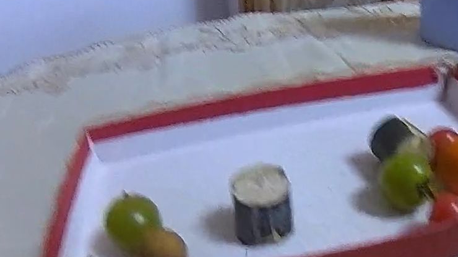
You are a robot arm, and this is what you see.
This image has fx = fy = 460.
> Of the right or left border of the picture, which does the green tomato at (403, 180) sit nearer to?
right
> If the image were flipped top to bottom before planning, on which side, left or right, would the green tomato at (403, 180) appear?
right
